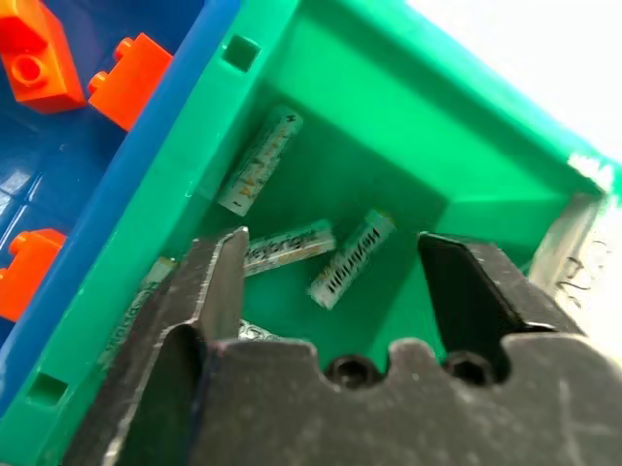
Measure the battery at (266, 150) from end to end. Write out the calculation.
Actual size ≈ 5.2 cm
Edge pixels: (230, 209), (291, 110)
Size in pixels = sqrt((291 - 230)^2 + (209 - 110)^2) = 116 px
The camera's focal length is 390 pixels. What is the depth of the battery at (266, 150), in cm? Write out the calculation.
Distance from the camera = focal length * actual size / size in pixels = 390 * 5.2 / 116 = 17.5 cm
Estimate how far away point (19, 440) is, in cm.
8.2
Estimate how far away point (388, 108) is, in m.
0.13
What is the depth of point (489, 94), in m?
0.10
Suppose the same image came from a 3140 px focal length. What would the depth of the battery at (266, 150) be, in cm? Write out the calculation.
Distance from the camera = focal length * actual size / size in pixels = 3140 * 5.2 / 116 = 140.8 cm
